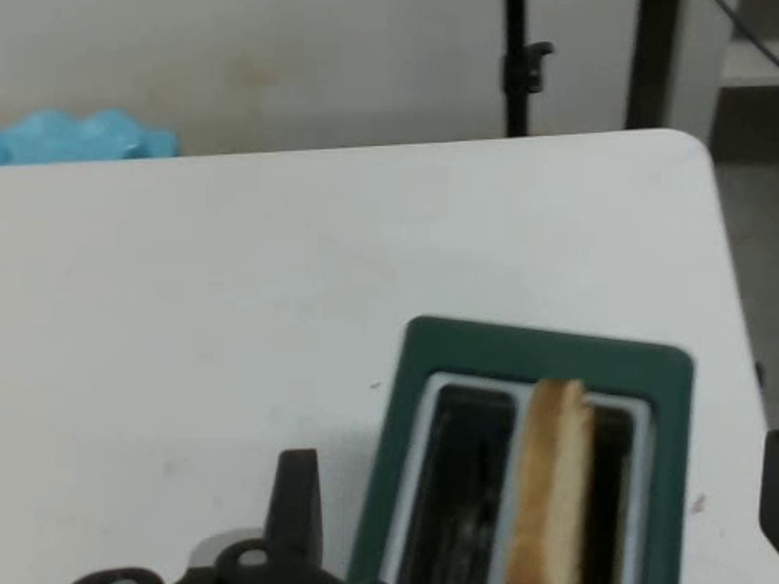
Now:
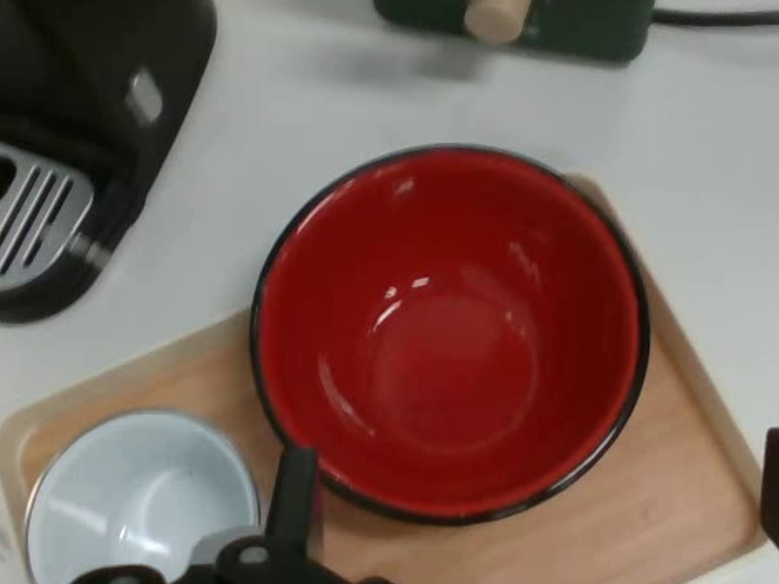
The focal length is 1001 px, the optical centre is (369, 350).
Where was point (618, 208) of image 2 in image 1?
out of view
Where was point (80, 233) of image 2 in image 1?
out of view
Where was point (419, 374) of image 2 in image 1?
out of view
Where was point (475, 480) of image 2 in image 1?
out of view
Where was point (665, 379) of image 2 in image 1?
out of view
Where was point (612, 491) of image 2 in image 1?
out of view
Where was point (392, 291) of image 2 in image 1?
out of view
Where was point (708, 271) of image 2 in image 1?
out of view
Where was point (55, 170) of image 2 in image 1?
out of view
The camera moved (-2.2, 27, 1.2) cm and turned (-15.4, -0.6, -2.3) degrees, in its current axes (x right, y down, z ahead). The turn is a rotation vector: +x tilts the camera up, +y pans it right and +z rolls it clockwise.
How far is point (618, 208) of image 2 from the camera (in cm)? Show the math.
Match in image 1: out of view, so can't triangulate
Depth ≈ 47.1 cm
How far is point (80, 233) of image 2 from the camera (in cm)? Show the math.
Match in image 1: out of view, so can't triangulate
Depth ≈ 46.7 cm
